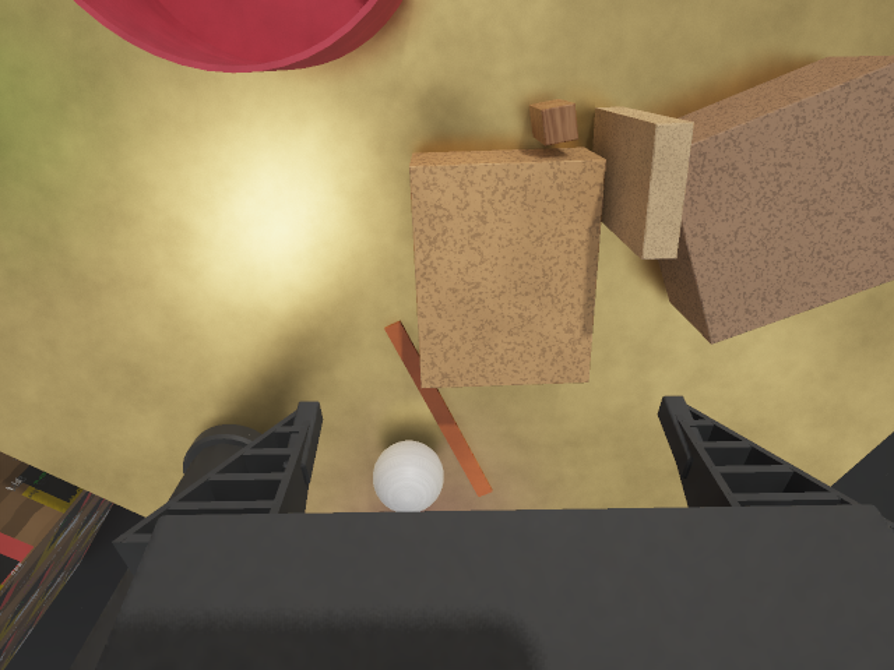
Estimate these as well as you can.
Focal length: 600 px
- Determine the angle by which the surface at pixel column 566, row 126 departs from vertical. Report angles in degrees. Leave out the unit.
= 90
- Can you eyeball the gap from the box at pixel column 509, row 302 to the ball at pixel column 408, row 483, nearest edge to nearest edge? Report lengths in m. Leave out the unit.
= 0.082
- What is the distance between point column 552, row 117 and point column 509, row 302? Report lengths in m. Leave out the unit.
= 0.134
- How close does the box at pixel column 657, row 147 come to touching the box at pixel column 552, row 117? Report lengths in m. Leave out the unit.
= 0.025
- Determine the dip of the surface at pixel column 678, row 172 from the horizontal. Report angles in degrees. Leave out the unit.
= 0
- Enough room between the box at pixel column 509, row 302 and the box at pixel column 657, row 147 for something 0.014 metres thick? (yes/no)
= No.
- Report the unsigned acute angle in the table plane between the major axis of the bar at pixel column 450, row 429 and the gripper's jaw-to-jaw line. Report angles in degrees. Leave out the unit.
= 66
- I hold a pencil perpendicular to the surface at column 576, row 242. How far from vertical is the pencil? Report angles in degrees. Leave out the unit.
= 0
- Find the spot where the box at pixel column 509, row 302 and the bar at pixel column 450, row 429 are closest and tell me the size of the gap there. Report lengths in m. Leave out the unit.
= 0.004
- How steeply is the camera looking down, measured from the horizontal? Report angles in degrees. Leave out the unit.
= 66
